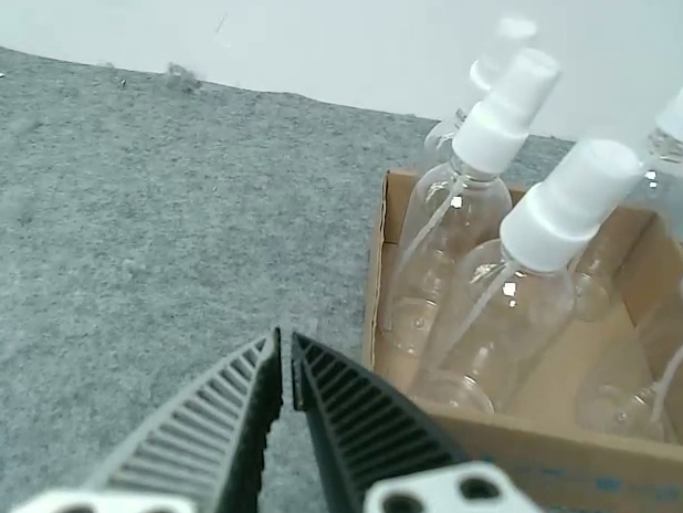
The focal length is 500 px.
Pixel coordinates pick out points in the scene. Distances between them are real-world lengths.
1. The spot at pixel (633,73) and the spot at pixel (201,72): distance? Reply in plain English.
approx 40.7cm
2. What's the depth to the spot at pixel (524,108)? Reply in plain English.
Maybe 18.2cm.
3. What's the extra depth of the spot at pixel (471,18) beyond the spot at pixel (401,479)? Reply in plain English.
The gap is 36.8cm.
